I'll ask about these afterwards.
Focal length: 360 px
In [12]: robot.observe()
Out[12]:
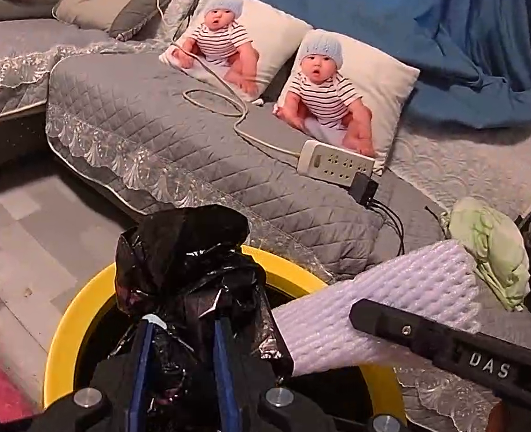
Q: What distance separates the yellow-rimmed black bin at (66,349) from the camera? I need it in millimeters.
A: About 175 mm.
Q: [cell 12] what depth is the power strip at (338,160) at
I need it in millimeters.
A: About 771 mm.
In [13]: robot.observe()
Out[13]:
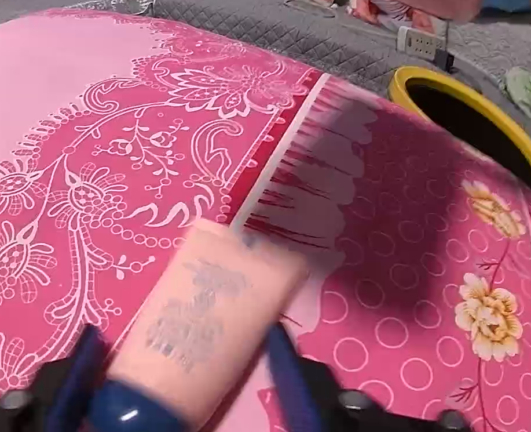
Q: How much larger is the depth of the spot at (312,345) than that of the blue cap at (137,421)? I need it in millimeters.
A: About 48 mm.
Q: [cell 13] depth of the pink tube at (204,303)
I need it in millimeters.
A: About 112 mm.
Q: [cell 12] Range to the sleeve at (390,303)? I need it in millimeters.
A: About 200 mm.
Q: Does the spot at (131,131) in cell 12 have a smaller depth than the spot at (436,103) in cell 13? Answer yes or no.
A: No.
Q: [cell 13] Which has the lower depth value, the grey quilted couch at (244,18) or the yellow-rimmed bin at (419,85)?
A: The yellow-rimmed bin.
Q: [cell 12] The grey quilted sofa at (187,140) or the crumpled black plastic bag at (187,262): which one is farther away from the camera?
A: The grey quilted sofa.
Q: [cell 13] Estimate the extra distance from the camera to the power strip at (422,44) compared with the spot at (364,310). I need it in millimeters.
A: About 731 mm.
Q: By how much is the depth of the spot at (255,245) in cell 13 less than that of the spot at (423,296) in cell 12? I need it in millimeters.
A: 53 mm.
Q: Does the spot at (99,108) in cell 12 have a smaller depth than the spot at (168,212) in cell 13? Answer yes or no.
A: No.
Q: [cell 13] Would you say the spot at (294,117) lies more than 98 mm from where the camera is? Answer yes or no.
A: Yes.
